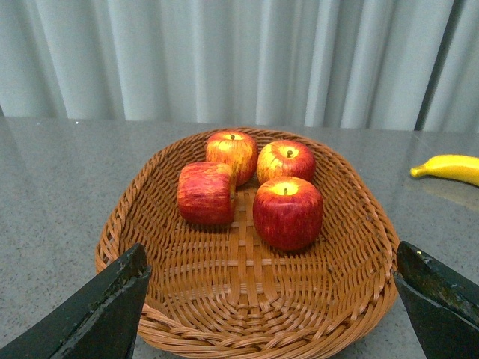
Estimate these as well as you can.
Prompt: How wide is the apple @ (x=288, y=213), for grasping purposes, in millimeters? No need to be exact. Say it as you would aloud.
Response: sixty-four millimetres

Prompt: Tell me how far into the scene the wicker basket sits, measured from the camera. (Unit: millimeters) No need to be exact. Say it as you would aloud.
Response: two hundred fifty-one millimetres

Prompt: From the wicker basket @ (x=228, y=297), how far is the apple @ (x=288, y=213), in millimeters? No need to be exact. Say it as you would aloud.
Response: eighty-seven millimetres

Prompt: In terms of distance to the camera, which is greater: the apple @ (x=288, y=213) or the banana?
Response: the banana

